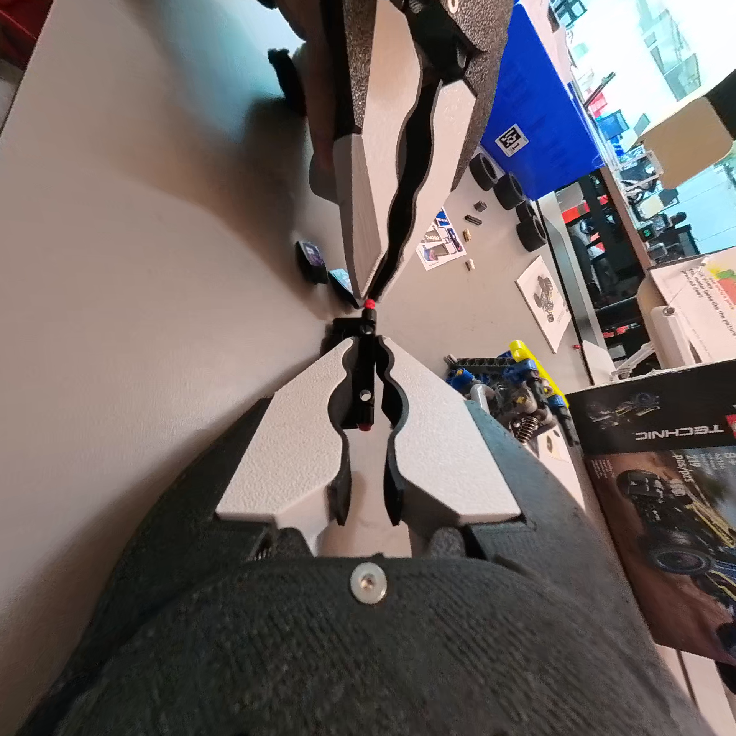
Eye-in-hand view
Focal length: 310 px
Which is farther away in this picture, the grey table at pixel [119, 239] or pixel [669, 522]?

Pixel [669, 522]

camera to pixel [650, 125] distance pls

4646 mm

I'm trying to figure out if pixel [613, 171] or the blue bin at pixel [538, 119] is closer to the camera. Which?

The blue bin at pixel [538, 119]

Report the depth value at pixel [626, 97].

4539 mm

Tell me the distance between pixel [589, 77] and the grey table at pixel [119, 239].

6634 mm

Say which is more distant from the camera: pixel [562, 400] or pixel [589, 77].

Pixel [589, 77]

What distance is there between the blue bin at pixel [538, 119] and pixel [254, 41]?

382 mm

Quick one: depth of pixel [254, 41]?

190 mm

